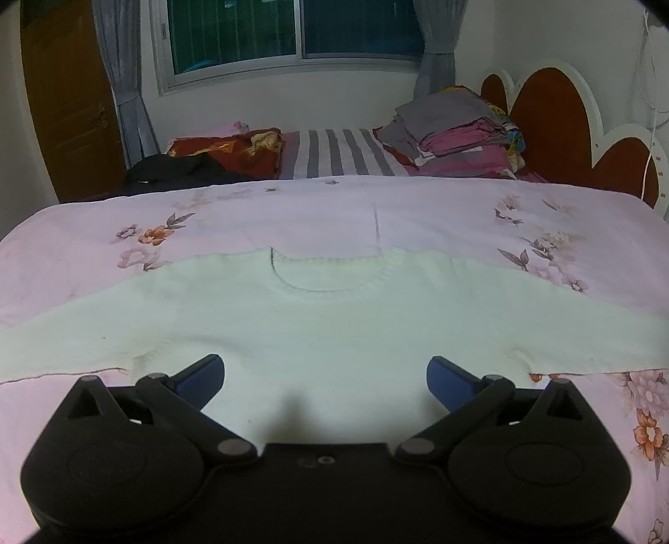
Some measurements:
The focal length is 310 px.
Tell me if the pale cream sweater @ <335, 318> is nearer to the camera than 5 inches. Format: JSON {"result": false}
What depth does the camera see the pink floral bedsheet @ <418, 214> at? Report lengths in inches. Format: JSON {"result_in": 16.9}
What depth would a depth sensor at the camera report for point <323, 299>? Report lengths in inches. Format: JSON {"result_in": 12.1}
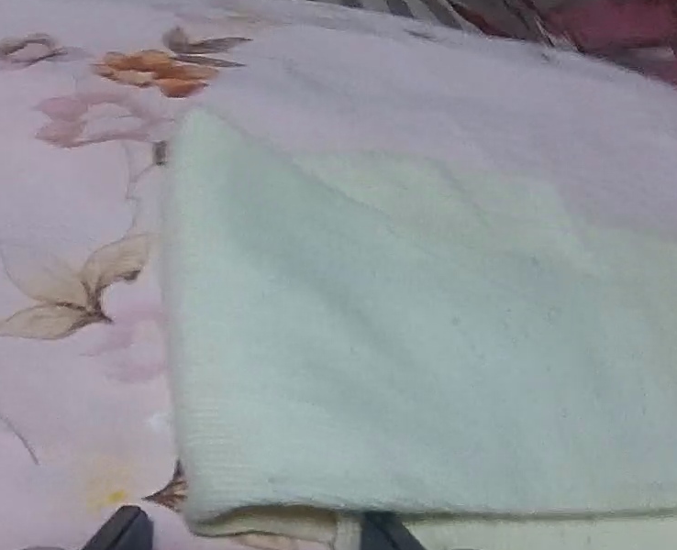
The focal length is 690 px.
Tell me if the cream-white garment @ <460, 331> is nearer to the camera than 20 inches. Format: JSON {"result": true}
What depth does the camera see point <511, 92> at? Report lengths in inches. Format: JSON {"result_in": 15.0}
What depth would a depth sensor at the camera report for point <190, 16>? Report lengths in inches. Format: JSON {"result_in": 14.3}
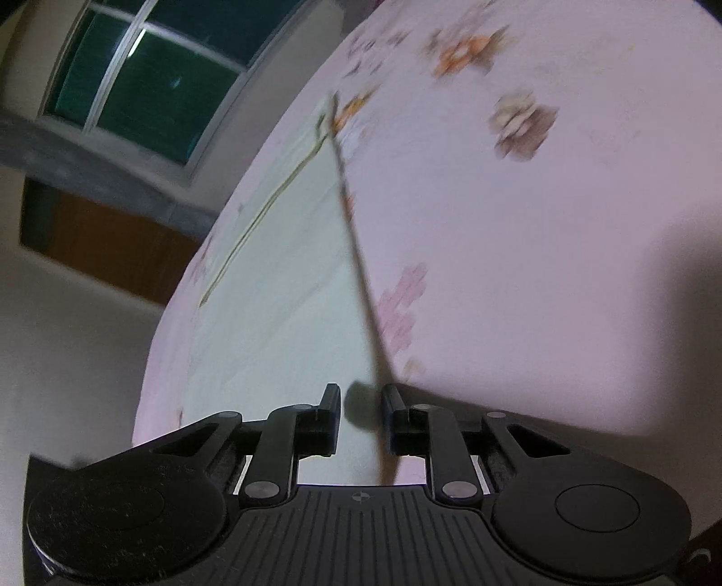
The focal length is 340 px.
Tell me if point <622, 334> is nearer to the camera than 1 inch. Format: JSON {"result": false}
What depth does the camera see point <238, 176> at? Report lengths in inches. Format: JSON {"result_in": 77.6}
What depth would a depth sensor at the camera report for point <197, 69>? Report lengths in inches. Format: JSON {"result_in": 56.6}
